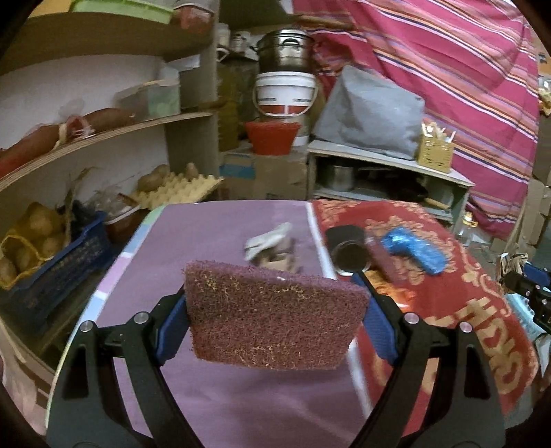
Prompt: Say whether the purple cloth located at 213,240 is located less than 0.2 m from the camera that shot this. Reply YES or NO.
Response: NO

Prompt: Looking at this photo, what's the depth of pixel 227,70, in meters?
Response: Looks like 0.760 m.

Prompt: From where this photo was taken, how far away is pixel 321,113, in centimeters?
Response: Its depth is about 90.8 cm.

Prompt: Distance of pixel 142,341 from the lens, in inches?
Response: About 2.2 in from the camera.

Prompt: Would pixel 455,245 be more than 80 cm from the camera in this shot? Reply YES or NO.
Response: NO

